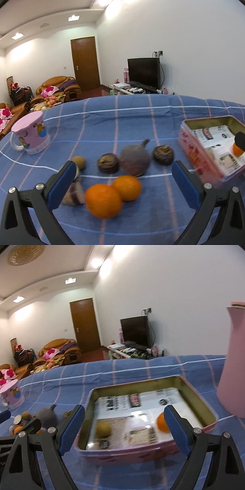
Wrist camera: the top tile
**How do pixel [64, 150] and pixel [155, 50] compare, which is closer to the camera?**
It looks like pixel [64, 150] is nearer.

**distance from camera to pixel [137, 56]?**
It's 1.895 m away.

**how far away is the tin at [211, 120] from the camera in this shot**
Roughly 0.229 m.

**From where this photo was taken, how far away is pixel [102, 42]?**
Close to 3.077 m.

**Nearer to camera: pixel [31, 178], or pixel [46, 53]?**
I'd say pixel [31, 178].

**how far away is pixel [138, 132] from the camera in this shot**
Close to 0.265 m.

